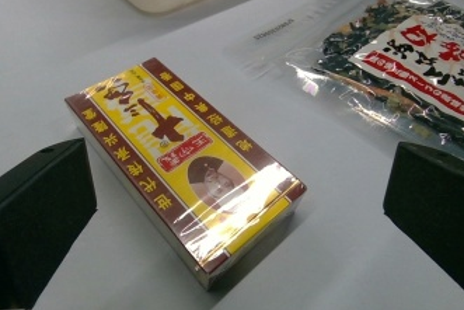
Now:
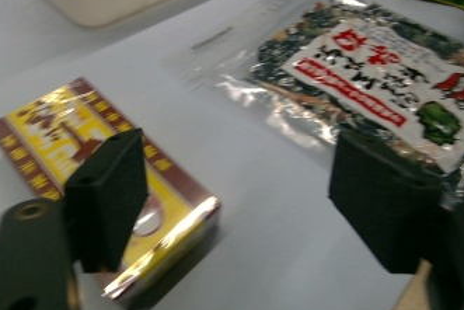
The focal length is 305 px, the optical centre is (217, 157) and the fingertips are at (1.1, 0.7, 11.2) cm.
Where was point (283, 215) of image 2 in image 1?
[361, 205]
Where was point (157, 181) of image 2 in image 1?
[240, 161]
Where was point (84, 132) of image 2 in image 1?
[163, 110]
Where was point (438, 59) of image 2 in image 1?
out of view
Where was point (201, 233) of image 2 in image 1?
[283, 217]
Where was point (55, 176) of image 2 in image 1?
[138, 149]
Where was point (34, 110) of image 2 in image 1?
[111, 86]
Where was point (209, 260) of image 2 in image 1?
[287, 245]
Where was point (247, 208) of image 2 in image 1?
[323, 194]
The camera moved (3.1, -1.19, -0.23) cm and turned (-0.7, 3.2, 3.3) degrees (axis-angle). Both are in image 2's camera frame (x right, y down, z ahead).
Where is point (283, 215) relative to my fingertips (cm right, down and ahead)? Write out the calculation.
Match in image 1: (361, 205)
Lens distortion: small
Without the rotation = (361, 205) rotated by (0.7, -3.2, -3.3) degrees = (343, 192)
Parallax in x = 343 - 283 = 60 px
Pixels from centre = 343 - 217 = 126 px
Depth = (focal length × move right - pixels from centre × move ahead) / parallax = (305 × 3.1 - 126 × (-0.23)) / 60 = (945.5 - (-28.98)) / 60 = 974.48 / 60 = 16.2 cm
Right of the camera = (x - centre x) × depth / focal length = (283 - 217) × 16.2 / 305 = 3.5 cm
Down from the camera = (y - centre y) × depth / focal length = (215 - 157) × 16.2 / 305 = 3.1 cm
Offset = (right, down, depth) - fingertips = (3.5, 3.1, 16.2) - (1.1, 0.7, 11.2) = (2.4, 2.4, 5.0) cm
If I closed now, would that point be between the fingertips? no
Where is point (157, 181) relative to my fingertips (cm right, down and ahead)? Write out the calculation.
Match in image 1: (240, 161)
Lens distortion: small
Without the rotation = (240, 161) rotated by (0.7, -3.2, -3.3) degrees = (223, 156)
Parallax in x = 223 - 157 = 66 px
Pixels from centre = 223 - 217 = 6 px
Depth = (focal length × move right - pixels from centre × move ahead) / parallax = (305 × 3.1 - 6 × (-0.23)) / 66 = (945.5 - (-1.38)) / 66 = 946.88 / 66 = 14.3 cm
Right of the camera = (x - centre x) × depth / focal length = (157 - 217) × 14.3 / 305 = -2.8 cm
Down from the camera = (y - centre y) × depth / focal length = (181 - 157) × 14.3 / 305 = 1.1 cm
Offset = (right, down, depth) - fingertips = (-2.8, 1.1, 14.3) - (1.1, 0.7, 11.2) = (-3.9, 0.4, 3.1) cm
If I closed now, would that point be between the fingertips? no
